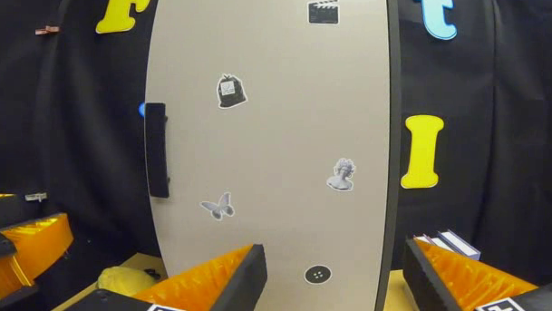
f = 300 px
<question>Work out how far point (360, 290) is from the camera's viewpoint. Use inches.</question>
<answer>Maybe 16.7in.</answer>
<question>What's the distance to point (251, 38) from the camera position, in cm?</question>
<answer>Somewhere near 35.6cm.</answer>
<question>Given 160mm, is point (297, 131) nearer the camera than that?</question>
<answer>No</answer>
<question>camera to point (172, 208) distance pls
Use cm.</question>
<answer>About 39.7cm.</answer>
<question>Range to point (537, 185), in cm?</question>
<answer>Estimated at 73.0cm.</answer>
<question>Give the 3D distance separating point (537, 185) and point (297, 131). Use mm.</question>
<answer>I get 992mm.</answer>
